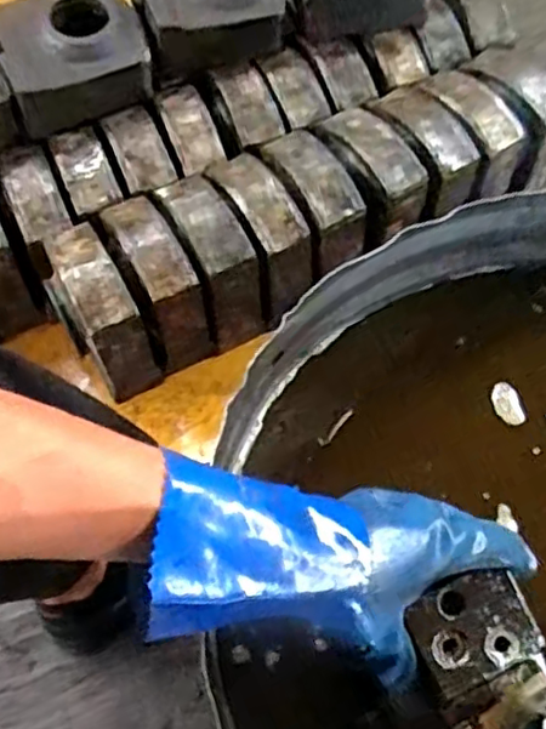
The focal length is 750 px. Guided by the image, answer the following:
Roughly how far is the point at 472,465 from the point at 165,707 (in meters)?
0.446

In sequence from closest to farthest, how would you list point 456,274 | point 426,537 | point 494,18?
point 426,537, point 456,274, point 494,18

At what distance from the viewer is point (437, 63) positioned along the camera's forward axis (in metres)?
1.114

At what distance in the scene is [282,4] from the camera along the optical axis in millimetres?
1070

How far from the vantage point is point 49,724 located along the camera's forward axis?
0.785 meters

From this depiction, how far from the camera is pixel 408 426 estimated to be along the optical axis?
62.9 cm

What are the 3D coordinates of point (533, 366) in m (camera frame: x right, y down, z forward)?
(0.219, 0.004, 0.639)

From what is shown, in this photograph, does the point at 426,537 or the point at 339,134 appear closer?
the point at 426,537

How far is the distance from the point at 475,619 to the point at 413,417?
0.226 metres

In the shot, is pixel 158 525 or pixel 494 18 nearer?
pixel 158 525

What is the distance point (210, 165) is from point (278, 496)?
27.82 inches

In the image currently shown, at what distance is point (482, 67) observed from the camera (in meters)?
1.132

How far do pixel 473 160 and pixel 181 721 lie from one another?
78.5cm

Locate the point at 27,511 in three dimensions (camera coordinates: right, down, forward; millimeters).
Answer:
(-112, 67, 338)

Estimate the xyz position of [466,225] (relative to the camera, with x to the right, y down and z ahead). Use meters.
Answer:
(0.157, -0.111, 0.633)

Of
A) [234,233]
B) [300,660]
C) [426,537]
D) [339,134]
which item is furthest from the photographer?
[339,134]

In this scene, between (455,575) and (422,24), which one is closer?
(455,575)

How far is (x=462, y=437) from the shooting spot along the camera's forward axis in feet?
2.010

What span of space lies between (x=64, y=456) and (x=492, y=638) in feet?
0.881

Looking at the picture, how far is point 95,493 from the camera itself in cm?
35.6

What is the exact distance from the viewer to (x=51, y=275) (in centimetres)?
94.3

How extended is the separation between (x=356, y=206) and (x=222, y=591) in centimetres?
69.4

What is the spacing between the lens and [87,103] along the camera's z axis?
1.036 meters
